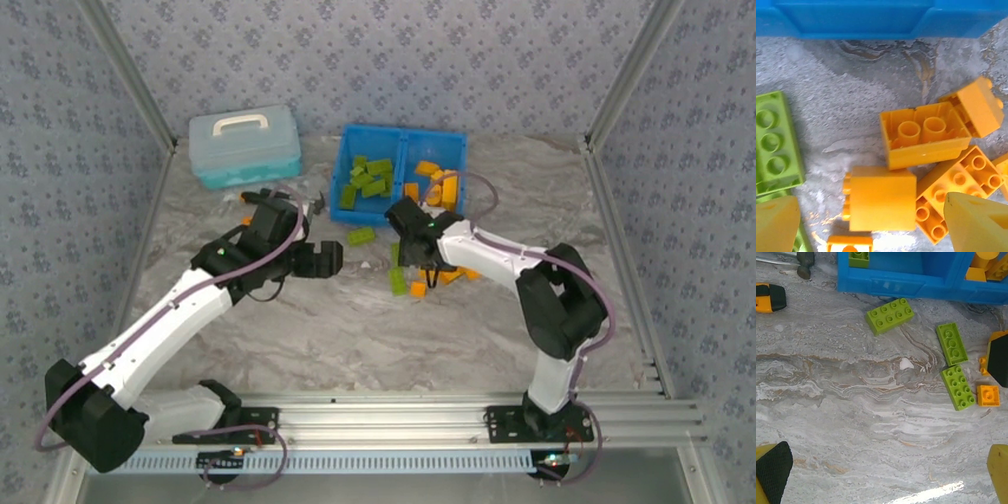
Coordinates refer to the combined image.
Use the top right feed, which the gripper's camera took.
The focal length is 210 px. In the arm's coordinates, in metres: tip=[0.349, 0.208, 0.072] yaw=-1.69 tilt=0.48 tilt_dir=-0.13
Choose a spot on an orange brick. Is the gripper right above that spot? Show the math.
Orange brick: at (882, 204)
Spot straight below the gripper: (871, 190)
Gap right in the picture ≈ 0.006 m
Gap up in the picture ≈ -0.009 m
Picture right, in the arm's axes = (cos(yaw), sin(yaw)) = (cos(-1.69), sin(-1.69)) = (-0.119, -0.993)
Picture up, in the arm's axes = (-sin(yaw), cos(yaw)) = (0.993, -0.119)
Move = gap right × picture right + gap up × picture up = 0.006 × (-0.119, -0.993) + (-0.009) × (0.993, -0.119) = (-0.010, -0.005) m
Goal = tip + move = (0.349, 0.208) + (-0.010, -0.005) = (0.339, 0.203) m
Distance to move = √((-0.010)² + (-0.005)²) = 0.011 m
Lined up (within 0.02 m)? 0.011 < 0.02, so yes
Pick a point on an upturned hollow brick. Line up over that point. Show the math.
Upturned hollow brick: at (924, 134)
Spot straight below the gripper: (871, 190)
Gap right in the picture ≈ 0.033 m
Gap up in the picture ≈ 0.031 m
Picture right, in the arm's axes = (cos(yaw), sin(yaw)) = (cos(-1.69), sin(-1.69)) = (-0.119, -0.993)
Picture up, in the arm's axes = (-sin(yaw), cos(yaw)) = (0.993, -0.119)
Move = gap right × picture right + gap up × picture up = 0.033 × (-0.119, -0.993) + 0.031 × (0.993, -0.119) = (0.027, -0.036) m
Goal = tip + move = (0.349, 0.208) + (0.027, -0.036) = (0.376, 0.172) m
Distance to move = √(0.027² + (-0.036)²) = 0.045 m
Already lined up (within 0.02 m)? 0.045 ≥ 0.02, so no
